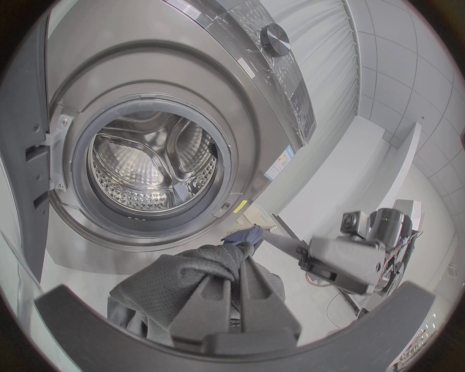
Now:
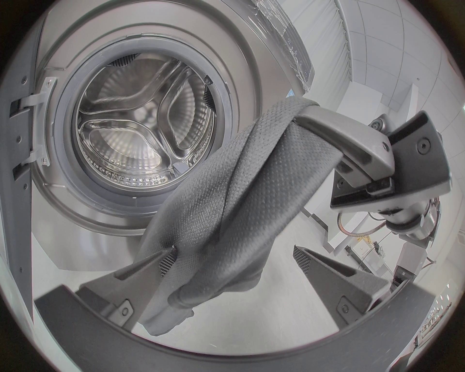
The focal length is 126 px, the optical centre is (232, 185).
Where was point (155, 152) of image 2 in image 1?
[158, 172]
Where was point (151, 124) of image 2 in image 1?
[159, 147]
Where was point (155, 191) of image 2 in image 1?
[155, 216]
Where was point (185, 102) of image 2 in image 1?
[193, 130]
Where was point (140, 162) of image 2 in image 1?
[144, 178]
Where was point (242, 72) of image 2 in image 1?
[245, 133]
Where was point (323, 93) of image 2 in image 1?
[327, 127]
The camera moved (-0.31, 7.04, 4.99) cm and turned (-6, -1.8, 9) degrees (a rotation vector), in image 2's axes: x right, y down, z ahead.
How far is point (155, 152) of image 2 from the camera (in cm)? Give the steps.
In image 1: (158, 172)
Lens distortion: too large to triangulate
Depth ≈ 45.0 cm
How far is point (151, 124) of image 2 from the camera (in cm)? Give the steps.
In image 1: (159, 147)
Lens distortion: too large to triangulate
Depth ≈ 37.4 cm
